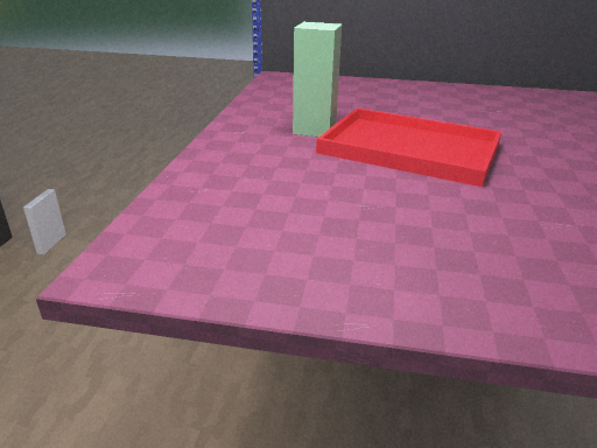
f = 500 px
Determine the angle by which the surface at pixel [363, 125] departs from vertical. 89°.
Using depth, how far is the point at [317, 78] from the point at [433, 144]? 8.8 inches.
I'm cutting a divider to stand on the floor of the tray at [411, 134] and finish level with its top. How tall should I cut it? 0.7 inches.
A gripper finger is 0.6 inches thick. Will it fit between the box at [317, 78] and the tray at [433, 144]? No.
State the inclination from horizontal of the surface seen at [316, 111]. 90°.
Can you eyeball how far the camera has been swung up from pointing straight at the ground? 59°.
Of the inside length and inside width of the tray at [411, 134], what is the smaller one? 6.7 inches.
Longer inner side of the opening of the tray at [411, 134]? 9.8 inches.
